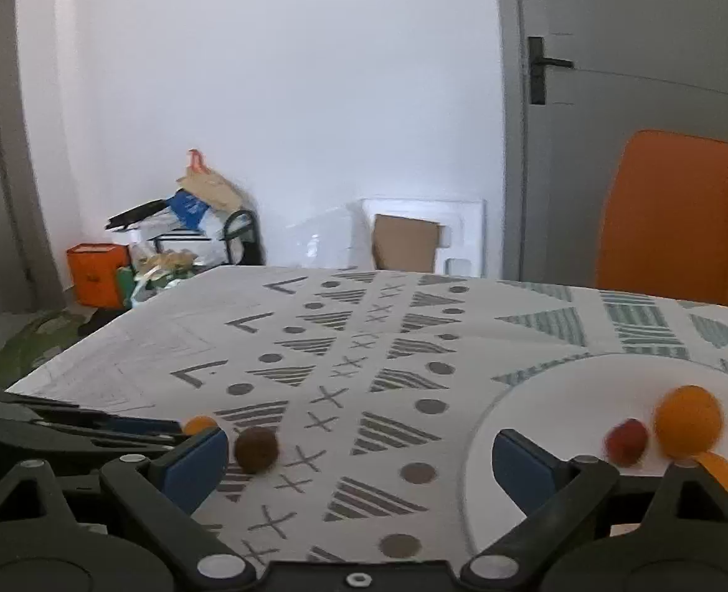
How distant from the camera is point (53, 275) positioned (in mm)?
2282

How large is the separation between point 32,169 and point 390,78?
197.3 centimetres

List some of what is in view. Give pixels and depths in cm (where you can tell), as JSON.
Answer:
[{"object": "white plate", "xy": [545, 407], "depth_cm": 22.6}, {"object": "red fruit", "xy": [627, 440], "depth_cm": 20.5}, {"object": "orange fruit", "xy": [200, 424]}, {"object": "orange chair", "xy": [720, 221], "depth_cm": 55.0}]

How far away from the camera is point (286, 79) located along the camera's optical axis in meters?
1.664

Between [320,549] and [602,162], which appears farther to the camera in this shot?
[602,162]

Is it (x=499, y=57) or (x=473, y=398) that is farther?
(x=499, y=57)

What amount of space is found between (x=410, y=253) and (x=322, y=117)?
0.618 m

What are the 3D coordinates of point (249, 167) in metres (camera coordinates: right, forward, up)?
(-0.478, 1.864, 0.544)

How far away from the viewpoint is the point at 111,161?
82.50 inches

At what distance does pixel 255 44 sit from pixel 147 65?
60.8cm

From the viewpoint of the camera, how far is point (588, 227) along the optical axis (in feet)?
4.859

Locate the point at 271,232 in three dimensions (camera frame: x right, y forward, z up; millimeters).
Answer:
(-393, 1944, 271)

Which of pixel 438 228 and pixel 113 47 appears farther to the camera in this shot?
pixel 113 47

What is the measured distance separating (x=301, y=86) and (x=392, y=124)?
1.297ft

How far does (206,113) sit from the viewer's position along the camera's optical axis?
1830 millimetres

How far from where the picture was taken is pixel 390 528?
0.199 metres

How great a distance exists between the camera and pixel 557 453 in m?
0.213

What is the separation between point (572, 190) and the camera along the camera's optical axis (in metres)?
1.462
